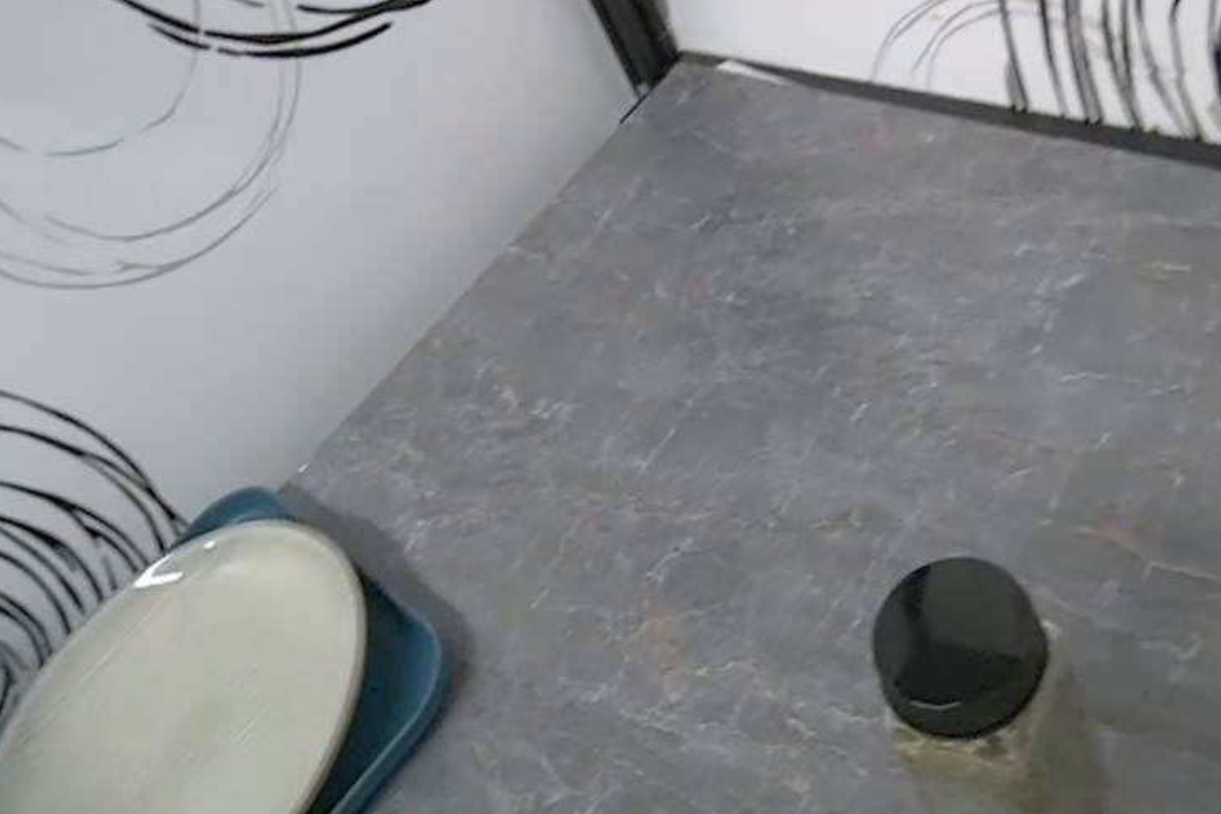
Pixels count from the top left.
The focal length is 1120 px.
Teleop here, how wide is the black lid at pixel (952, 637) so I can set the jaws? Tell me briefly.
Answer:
Just about 40 mm.
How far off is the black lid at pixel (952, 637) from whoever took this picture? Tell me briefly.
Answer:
Close to 275 mm.
